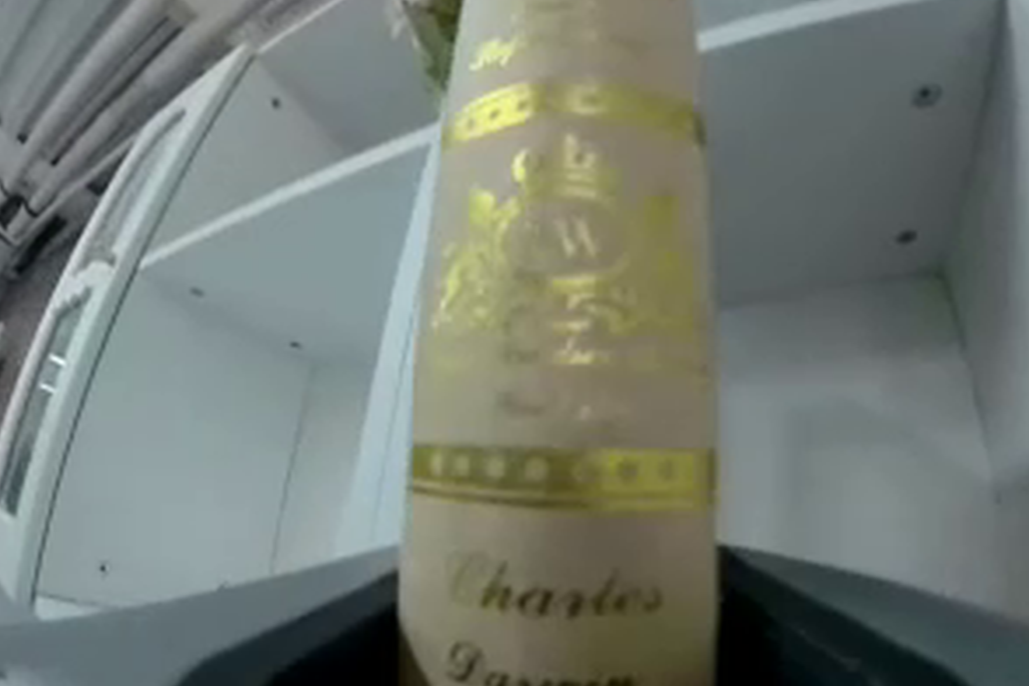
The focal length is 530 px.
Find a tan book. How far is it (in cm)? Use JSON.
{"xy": [554, 432], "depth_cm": 7.0}
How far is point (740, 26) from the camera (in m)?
0.231
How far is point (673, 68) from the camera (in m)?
0.094
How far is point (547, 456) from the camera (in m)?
0.069
